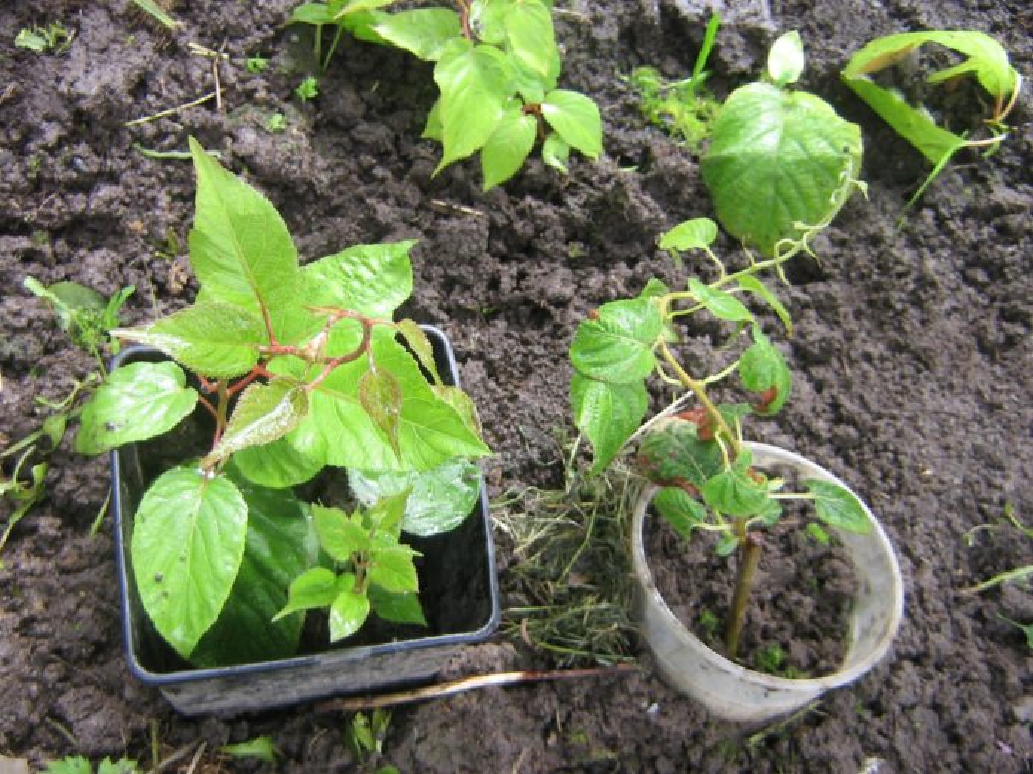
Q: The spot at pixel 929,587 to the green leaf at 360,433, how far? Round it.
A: Best guess: 24cm.
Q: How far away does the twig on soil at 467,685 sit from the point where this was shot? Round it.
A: Roughly 45cm.
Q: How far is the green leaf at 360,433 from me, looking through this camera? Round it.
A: Close to 38cm.
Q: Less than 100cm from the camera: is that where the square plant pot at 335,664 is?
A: Yes
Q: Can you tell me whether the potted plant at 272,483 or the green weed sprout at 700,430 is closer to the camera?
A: Pretty sure it's the potted plant.
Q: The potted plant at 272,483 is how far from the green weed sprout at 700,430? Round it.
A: Around 15cm.
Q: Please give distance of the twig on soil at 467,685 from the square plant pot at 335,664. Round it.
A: Roughly 7cm in a straight line.
